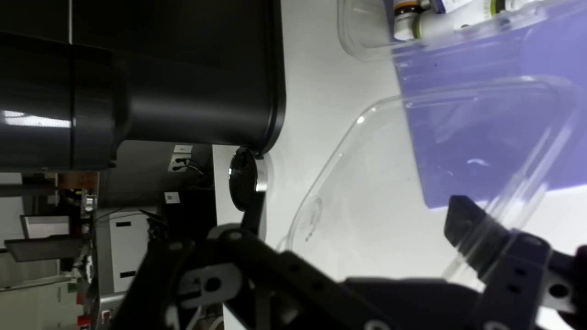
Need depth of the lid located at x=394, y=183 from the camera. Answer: About 30.1 centimetres.
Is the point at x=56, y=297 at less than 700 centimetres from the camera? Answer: Yes.
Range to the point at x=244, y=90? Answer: About 43.8 centimetres.
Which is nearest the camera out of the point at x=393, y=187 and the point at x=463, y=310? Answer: The point at x=463, y=310.
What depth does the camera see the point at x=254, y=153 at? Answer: About 46.7 centimetres.
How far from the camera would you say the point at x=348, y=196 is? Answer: About 35.1 centimetres.
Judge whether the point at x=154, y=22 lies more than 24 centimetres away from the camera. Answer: Yes.
